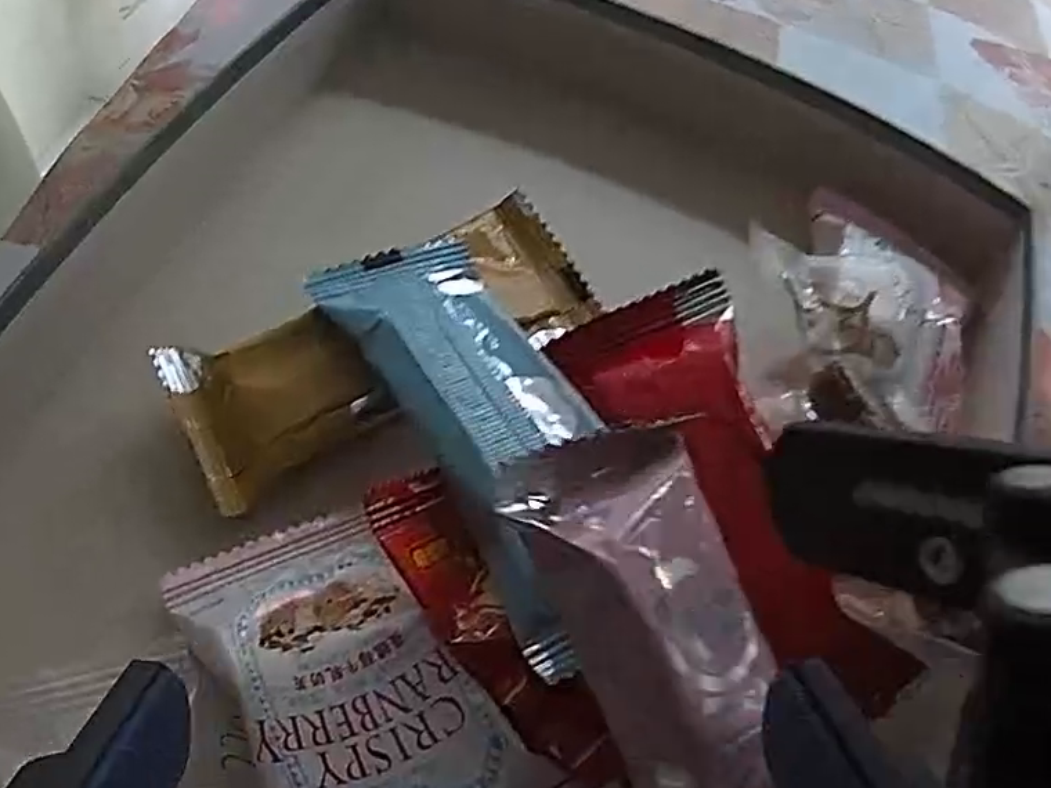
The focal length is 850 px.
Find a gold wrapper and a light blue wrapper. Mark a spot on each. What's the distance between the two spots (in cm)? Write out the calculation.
Gold wrapper: pixel (260, 407), depth ~ 16.6 cm
Light blue wrapper: pixel (461, 369), depth ~ 15.2 cm
Offset in the image plane ~ 4.1 cm
Depth offset = 16.6 - 15.2 = 1.4 cm
Straight-line distance = sqrt(offset in the image plane**2 + depth offset**2) = sqrt(4.1**2 + 1.4**2) = 4.3 cm
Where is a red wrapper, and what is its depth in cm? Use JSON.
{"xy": [414, 519], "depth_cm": 14.0}
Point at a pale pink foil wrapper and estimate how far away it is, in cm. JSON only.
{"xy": [621, 538], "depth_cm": 12.3}
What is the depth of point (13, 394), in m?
0.165
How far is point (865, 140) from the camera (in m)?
0.205
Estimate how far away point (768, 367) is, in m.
0.199
